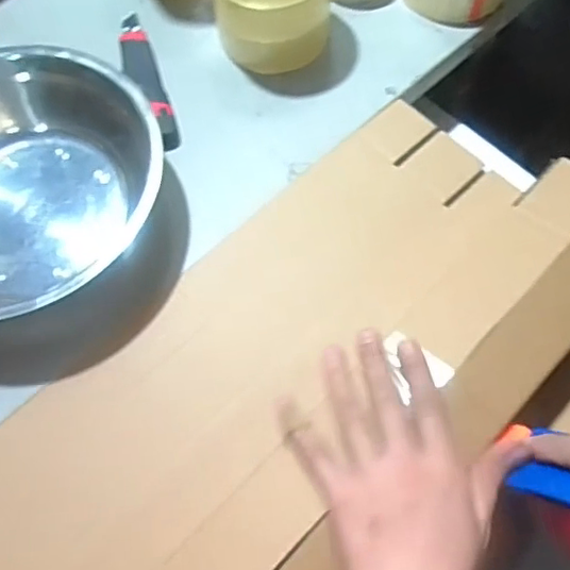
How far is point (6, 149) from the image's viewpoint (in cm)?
57.4

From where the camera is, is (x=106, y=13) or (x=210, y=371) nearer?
(x=210, y=371)

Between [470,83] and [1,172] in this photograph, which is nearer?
[1,172]

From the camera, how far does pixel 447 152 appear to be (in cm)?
56.4

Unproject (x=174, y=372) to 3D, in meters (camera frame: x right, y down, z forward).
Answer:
(-0.089, 0.071, 0.489)

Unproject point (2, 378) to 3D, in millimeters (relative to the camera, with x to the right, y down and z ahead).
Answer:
(-241, 79, 516)

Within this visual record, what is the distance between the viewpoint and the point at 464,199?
541mm

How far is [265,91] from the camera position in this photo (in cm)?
59.4

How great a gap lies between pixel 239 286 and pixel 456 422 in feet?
0.71

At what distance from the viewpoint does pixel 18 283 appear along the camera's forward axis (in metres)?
0.53

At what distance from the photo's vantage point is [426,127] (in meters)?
0.57

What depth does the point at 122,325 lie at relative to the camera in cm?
58.6

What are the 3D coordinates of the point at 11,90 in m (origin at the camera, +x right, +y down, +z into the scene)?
(-0.224, -0.159, 0.494)

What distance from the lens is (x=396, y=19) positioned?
62.2 centimetres

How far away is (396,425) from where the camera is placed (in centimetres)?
36.9

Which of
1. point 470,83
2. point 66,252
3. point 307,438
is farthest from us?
point 470,83

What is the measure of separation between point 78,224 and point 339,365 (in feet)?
0.92

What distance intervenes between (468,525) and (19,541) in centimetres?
30.4

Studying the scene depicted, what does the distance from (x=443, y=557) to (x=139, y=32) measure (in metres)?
0.56

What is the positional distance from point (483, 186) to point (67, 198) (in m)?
0.38

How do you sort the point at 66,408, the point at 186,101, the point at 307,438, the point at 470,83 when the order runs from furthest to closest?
the point at 470,83 > the point at 186,101 > the point at 66,408 > the point at 307,438

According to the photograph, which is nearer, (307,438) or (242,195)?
(307,438)

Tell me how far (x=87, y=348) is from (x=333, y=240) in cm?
25.2
